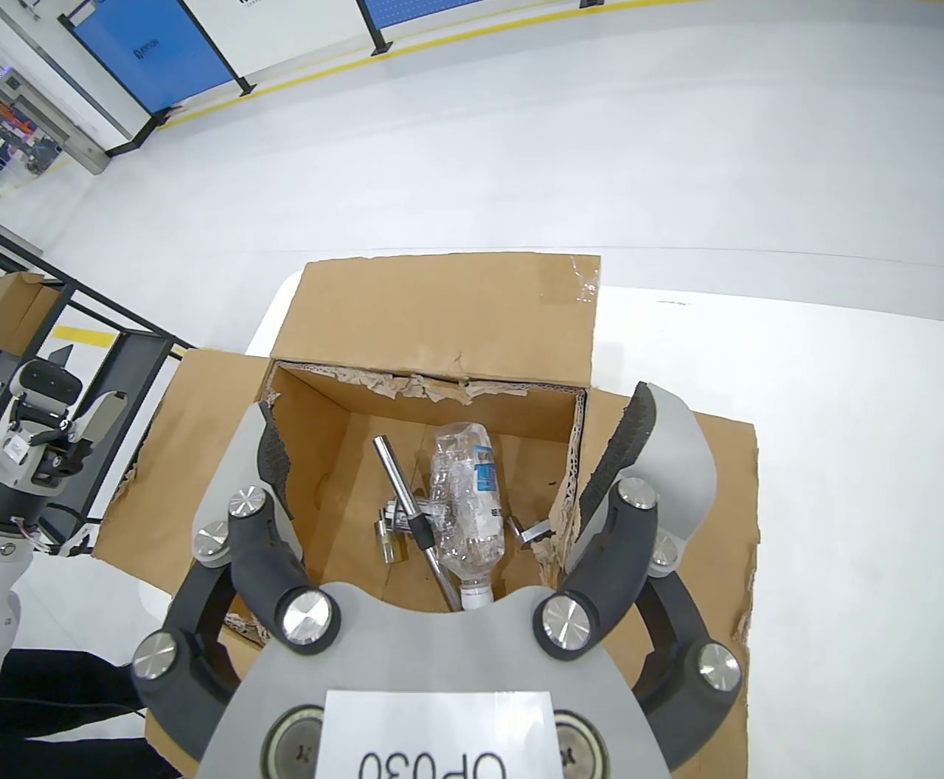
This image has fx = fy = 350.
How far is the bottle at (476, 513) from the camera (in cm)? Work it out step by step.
Physical span ≈ 7.4 cm
Edges: (430, 521), (502, 509)
Span in the image = √((502 − 430)² + (521 − 509)²) = 73 px
Depth = focal length × physical span ÷ span in the image = 350 × 7.4 ÷ 73 = 35.5 cm
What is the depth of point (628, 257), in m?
1.182
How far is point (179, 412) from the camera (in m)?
0.359
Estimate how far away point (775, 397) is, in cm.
34.6
